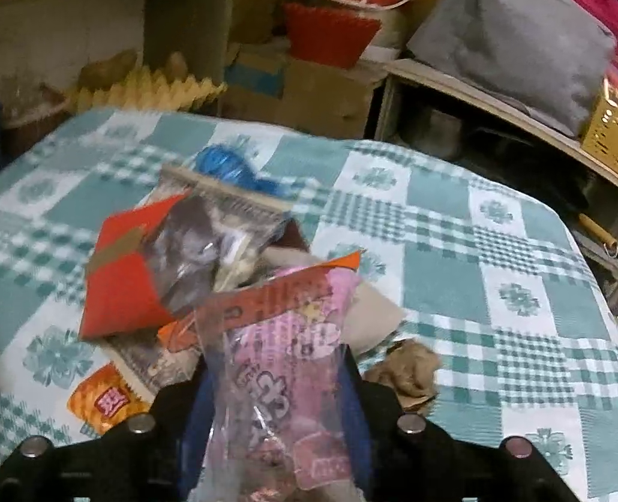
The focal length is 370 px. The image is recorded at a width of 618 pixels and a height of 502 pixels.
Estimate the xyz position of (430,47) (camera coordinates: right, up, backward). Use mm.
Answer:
(327, 526, -822)

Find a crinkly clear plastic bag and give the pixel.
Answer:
(273, 404)

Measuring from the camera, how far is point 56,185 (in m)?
0.305

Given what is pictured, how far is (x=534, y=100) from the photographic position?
670mm

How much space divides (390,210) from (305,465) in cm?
30.1

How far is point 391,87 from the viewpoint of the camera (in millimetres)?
743

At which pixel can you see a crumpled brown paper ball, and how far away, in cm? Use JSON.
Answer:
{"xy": [405, 371], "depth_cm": 18.0}

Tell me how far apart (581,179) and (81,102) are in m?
1.206

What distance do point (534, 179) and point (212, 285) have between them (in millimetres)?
902

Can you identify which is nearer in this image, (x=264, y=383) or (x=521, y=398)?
(x=264, y=383)

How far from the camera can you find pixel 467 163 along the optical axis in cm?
86.1

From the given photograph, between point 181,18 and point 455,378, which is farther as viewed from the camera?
point 181,18

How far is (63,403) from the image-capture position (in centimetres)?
15.7

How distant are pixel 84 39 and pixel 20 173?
520mm

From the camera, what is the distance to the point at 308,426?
0.100 metres

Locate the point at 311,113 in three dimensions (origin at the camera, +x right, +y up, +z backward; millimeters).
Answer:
(8, 280, -715)

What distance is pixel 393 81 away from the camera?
2.415ft

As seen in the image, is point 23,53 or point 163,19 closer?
point 23,53

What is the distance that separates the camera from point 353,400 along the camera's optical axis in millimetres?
94
